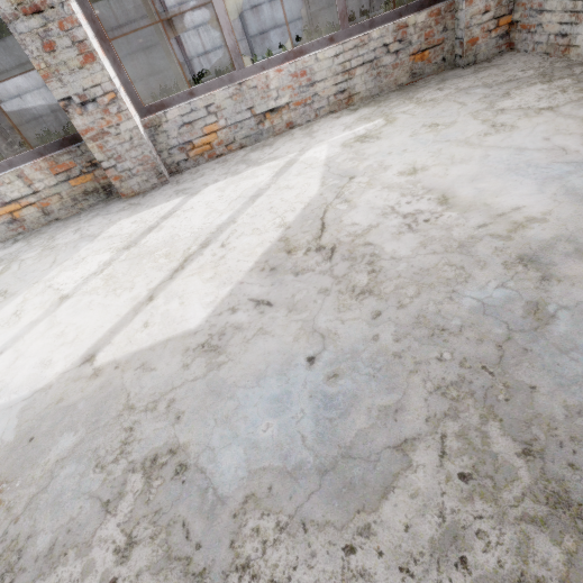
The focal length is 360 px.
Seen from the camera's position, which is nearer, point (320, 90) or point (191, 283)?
point (191, 283)

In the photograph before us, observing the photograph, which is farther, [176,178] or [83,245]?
[176,178]

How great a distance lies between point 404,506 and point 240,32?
1916 cm

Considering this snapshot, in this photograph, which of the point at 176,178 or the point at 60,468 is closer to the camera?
the point at 60,468

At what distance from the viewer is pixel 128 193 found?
4406mm

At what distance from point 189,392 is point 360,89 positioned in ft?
13.8

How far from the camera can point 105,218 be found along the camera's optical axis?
13.8ft

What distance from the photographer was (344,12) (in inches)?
159

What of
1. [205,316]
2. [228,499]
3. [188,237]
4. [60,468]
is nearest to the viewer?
[228,499]

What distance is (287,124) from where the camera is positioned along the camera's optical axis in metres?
4.53

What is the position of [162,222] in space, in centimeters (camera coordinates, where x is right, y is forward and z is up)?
(-130, 365, 70)

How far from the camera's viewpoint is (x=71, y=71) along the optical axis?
3.57 metres

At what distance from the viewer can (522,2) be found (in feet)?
13.0

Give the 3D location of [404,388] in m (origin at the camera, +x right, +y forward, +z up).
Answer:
(0.51, 1.62, -0.44)

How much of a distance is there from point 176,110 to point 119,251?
1.87 meters

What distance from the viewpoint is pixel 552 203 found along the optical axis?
2.21m

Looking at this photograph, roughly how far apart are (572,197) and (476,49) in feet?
10.5

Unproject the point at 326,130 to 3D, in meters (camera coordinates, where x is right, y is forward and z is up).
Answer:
(0.41, 4.21, 1.89)

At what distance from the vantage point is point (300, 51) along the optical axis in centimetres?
418

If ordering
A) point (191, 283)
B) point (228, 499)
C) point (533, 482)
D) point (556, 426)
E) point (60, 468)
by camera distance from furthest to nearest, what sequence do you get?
point (191, 283) > point (60, 468) > point (228, 499) > point (556, 426) > point (533, 482)

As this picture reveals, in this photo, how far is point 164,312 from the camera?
2.55 m

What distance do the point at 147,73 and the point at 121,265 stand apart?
16.6m

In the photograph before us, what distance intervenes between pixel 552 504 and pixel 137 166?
4605 millimetres
